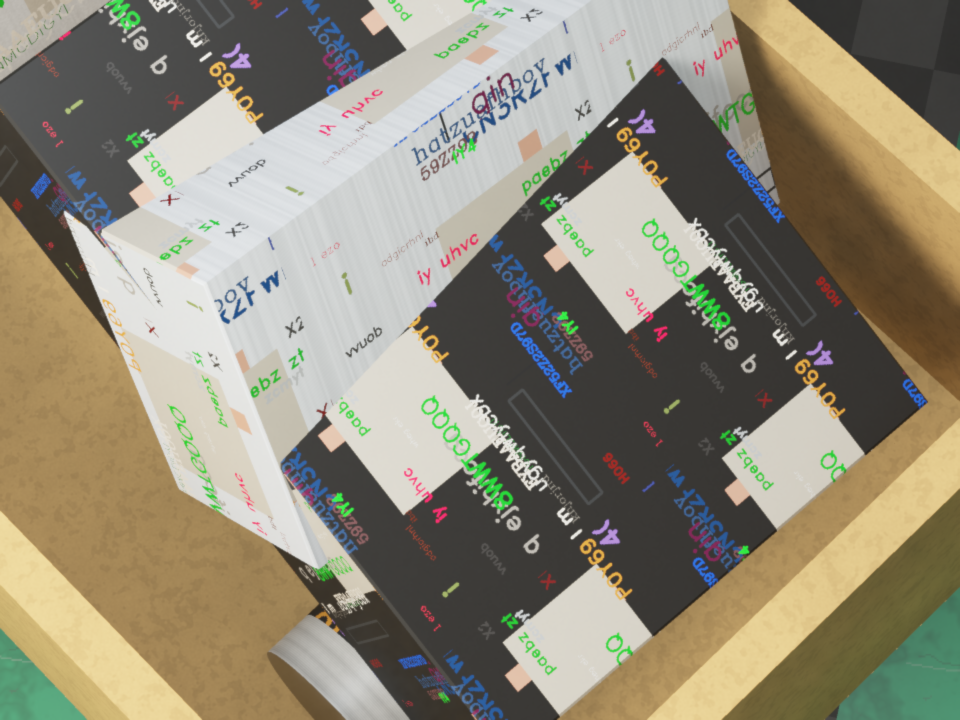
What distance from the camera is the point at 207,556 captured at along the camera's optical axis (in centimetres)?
98.1

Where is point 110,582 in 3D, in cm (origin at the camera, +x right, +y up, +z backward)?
(-10.8, -6.5, -98.0)

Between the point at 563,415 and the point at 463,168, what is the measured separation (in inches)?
2.69

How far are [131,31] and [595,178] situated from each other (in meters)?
0.125

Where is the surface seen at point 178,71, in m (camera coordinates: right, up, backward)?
(-0.075, 0.072, -0.841)

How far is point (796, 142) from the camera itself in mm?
939

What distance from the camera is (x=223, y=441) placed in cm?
85.0

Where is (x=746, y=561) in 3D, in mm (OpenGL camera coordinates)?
(77, -58, -973)

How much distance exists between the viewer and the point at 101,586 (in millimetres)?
980

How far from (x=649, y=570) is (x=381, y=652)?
0.243ft

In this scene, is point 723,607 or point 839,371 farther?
point 723,607

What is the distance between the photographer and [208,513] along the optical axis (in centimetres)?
98.6

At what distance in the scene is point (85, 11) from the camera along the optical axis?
993 millimetres

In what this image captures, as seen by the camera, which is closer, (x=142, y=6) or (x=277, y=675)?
(x=142, y=6)

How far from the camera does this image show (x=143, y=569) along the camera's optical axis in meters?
0.981

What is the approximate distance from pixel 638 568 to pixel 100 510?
202 mm

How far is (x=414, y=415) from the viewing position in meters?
0.845

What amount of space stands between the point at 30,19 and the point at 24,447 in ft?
0.414

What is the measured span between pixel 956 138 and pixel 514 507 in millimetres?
243

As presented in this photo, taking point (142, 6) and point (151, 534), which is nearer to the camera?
point (142, 6)

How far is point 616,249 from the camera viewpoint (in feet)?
2.840
